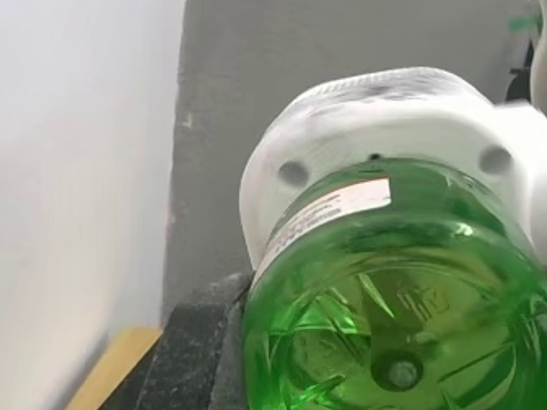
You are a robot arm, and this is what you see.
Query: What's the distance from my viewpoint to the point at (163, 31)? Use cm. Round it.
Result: About 66 centimetres.
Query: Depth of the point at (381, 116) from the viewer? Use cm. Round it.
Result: About 10 centimetres from the camera.
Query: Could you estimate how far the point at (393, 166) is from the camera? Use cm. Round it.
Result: The point at (393, 166) sits about 10 centimetres away.
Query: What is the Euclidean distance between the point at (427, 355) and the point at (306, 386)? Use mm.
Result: I get 16 millimetres.
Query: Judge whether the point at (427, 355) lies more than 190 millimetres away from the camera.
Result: No
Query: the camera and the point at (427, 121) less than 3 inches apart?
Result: No
